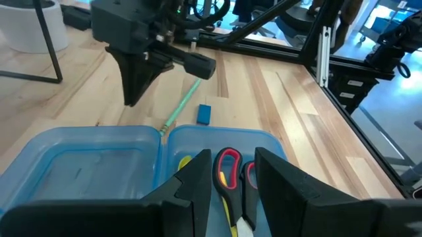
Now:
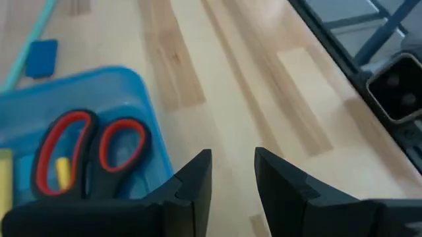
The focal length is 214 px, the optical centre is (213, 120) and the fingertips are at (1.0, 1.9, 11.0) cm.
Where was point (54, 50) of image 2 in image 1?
[210, 111]
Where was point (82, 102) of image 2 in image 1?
[234, 145]
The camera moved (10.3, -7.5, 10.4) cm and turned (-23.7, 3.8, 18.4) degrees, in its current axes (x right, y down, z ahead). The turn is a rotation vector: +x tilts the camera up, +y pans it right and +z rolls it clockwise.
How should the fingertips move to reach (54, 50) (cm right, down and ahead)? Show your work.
In image 1: (210, 111)
Lens distortion: small
Without the rotation = (210, 111) rotated by (23.7, -3.8, -18.4) degrees = (176, 21)
Shift in x = 176 − 54 = 122 px
Pixels from centre = 176 − 213 = -37 px
Depth = (focal length × move right − pixels from centre × move ahead) ÷ shift = (214 × 10.3 − (-37) × 10.4) ÷ 122 = (2204.2 − (-384.8)) ÷ 122 = 2589 ÷ 122 = 21.2 cm
Right of the camera ≈ -16.0 cm
Down from the camera ≈ -7.0 cm
From the fingertips = (right, down, depth) − fingertips = (-16.0, -7.0, 21.2) − (1.0, 1.9, 11.0) = (-17.0, -8.9, 10.2) cm
Between the fingers? no
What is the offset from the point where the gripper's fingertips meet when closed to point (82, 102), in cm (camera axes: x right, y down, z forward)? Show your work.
In image 1: (234, 145)
Lens distortion: small
Without the rotation = (234, 145) rotated by (23.7, -3.8, -18.4) degrees = (213, 50)
Shift in x = 213 − 82 = 131 px
Pixels from centre = 213 − 213 = 0 px
Depth = (focal length × move right − pixels from centre × move ahead) ÷ shift = (214 × 10.3 − 0 × 10.4) ÷ 131 = (2204.2 − 0) ÷ 131 = 2204.2 ÷ 131 = 16.8 cm
Right of the camera = (x − centre x) × depth ÷ focal length = (82 − 213) × 16.8 ÷ 214 = -10.3 cm
Down from the camera = (y − centre y) × depth ÷ focal length = (102 − 120) × 16.8 ÷ 214 = -1.4 cm
From the fingertips = (right, down, depth) − fingertips = (-10.3, -1.4, 16.8) − (1.0, 1.9, 11.0) = (-11.3, -3.3, 5.8) cm
Between the fingers? no
